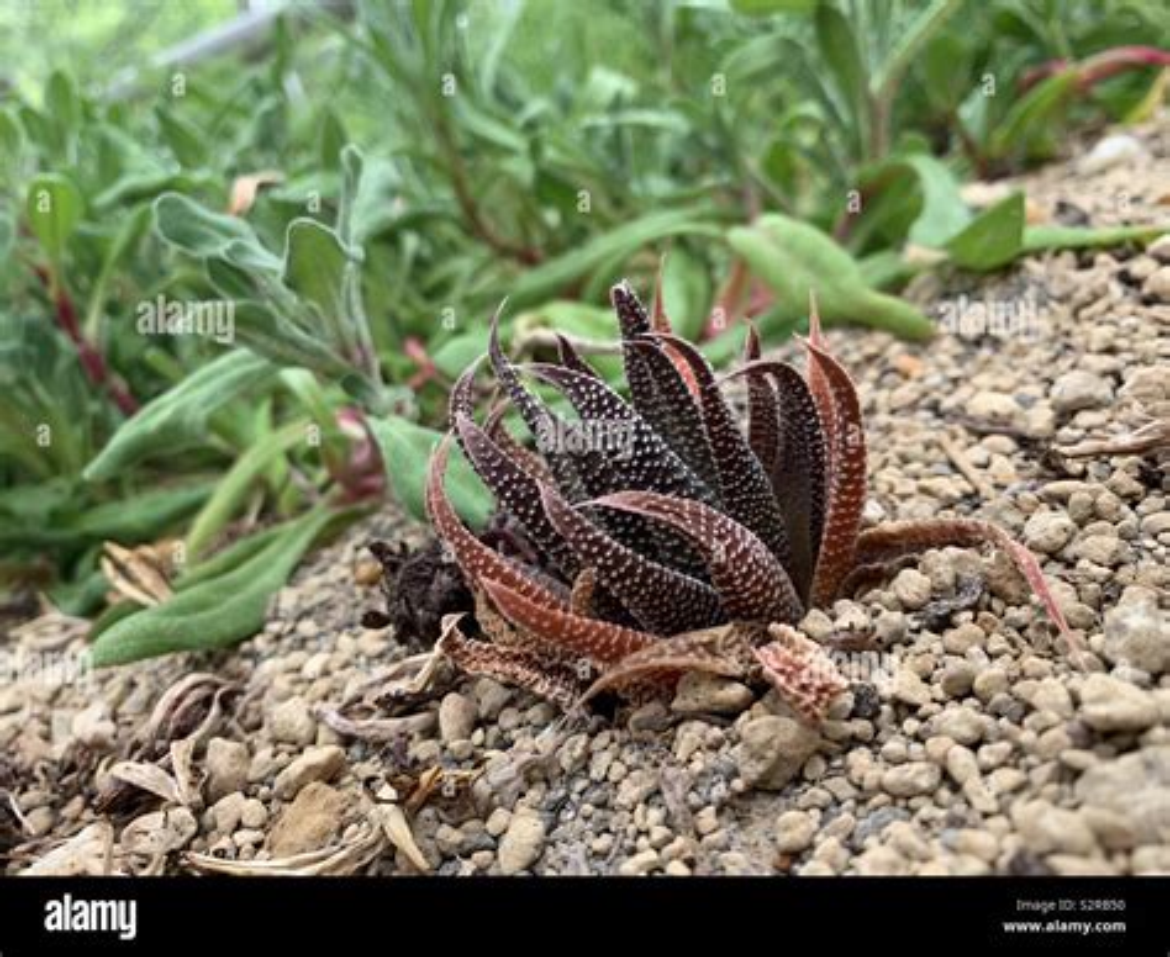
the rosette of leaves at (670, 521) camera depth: 25.1 centimetres.
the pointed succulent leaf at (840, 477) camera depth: 25.8 centimetres.
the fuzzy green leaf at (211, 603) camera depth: 31.3 centimetres.
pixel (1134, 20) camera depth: 42.5 centimetres.
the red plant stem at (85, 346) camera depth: 37.5 centimetres.
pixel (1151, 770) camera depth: 22.7 centimetres.
